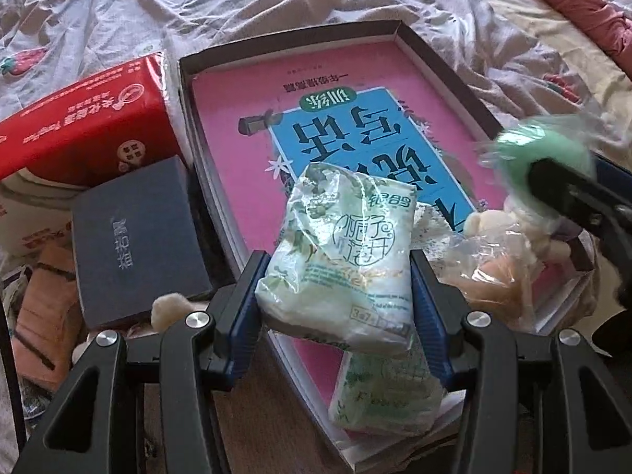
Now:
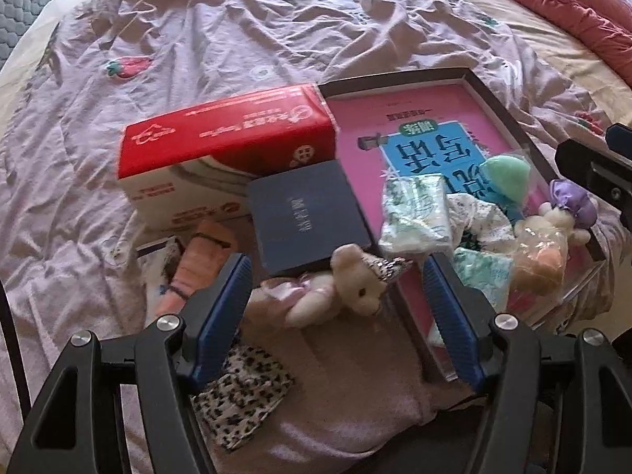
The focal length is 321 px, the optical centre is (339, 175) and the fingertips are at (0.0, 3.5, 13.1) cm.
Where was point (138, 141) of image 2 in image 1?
out of view
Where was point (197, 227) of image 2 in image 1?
[40, 255]
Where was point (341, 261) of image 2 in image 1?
[161, 319]
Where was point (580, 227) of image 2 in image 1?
[558, 238]
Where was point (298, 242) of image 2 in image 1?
[118, 284]
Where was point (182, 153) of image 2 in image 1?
[4, 167]
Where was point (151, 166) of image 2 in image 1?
out of view
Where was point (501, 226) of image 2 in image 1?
[440, 237]
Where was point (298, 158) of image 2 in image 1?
[126, 159]
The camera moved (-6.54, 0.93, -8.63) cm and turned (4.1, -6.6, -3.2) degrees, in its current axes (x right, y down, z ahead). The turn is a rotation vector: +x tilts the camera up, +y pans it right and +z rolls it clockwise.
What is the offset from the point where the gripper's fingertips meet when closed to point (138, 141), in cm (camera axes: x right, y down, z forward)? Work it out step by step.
In image 1: out of view, so can't triangulate
Estimated depth ≈ 22.1 cm
Right of the camera ≈ -16.2 cm
Down from the camera ≈ -2.7 cm
From the fingertips = (right, down, depth) - fingertips = (-16.2, -2.7, 22.1) - (0.0, 3.5, 13.1) = (-16.2, -6.2, 9.0) cm
Would the fingertips close on that exact spot? no
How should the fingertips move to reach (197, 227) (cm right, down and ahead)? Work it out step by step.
In image 1: (40, 255)
Lens distortion: too large to triangulate
Estimated depth ≈ 23.8 cm
Right of the camera ≈ -11.4 cm
Down from the camera ≈ 4.2 cm
From the fingertips = (right, down, depth) - fingertips = (-11.4, 4.2, 23.8) - (0.0, 3.5, 13.1) = (-11.4, 0.7, 10.7) cm
Would the fingertips close on that exact spot? no
